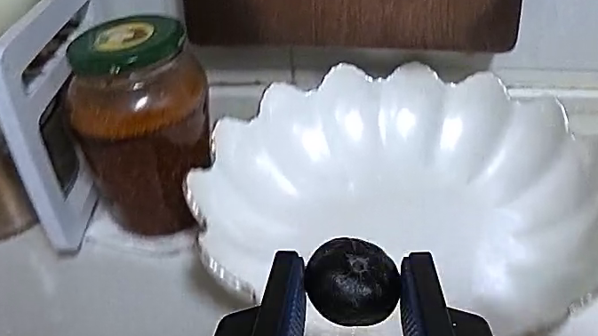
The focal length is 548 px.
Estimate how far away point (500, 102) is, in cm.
43.3
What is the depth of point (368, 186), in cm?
41.9
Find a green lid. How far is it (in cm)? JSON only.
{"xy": [126, 44], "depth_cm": 32.6}
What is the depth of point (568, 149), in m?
0.382
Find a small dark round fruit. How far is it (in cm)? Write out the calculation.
Pixel: (352, 283)
Edge pixels: (352, 238), (352, 327)
Size in the image = 327 − 238 = 89 px
Actual size ≈ 2.1 cm
Distance from the camera = focal length × actual size / size in the image = 548 × 2.1 / 89 = 12.9 cm
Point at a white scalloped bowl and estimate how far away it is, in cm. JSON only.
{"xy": [412, 147], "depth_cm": 44.8}
